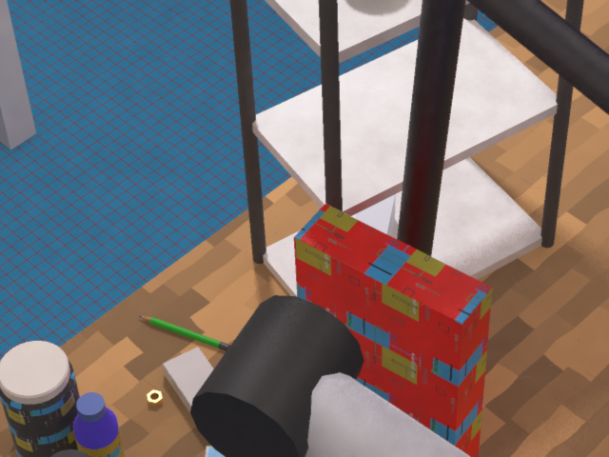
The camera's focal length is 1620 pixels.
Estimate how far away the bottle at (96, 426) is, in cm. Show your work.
True size: about 4.7 cm
Endpoints: (74, 431), (117, 422)
Size in the image = sqrt((117 - 74)^2 + (431 - 422)^2) = 44 px
Depth = focal length * true size / size in the image = 1620 * 4.7 / 44 = 173.0 cm
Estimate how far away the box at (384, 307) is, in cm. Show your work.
True size: about 24.0 cm
Endpoints: (294, 248), (485, 374)
Size in the image = sqrt((485 - 294)^2 + (374 - 248)^2) = 229 px
Depth = focal length * true size / size in the image = 1620 * 24.0 / 229 = 169.8 cm
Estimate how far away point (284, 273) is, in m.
1.99
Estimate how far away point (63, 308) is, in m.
3.13
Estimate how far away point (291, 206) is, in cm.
208.1
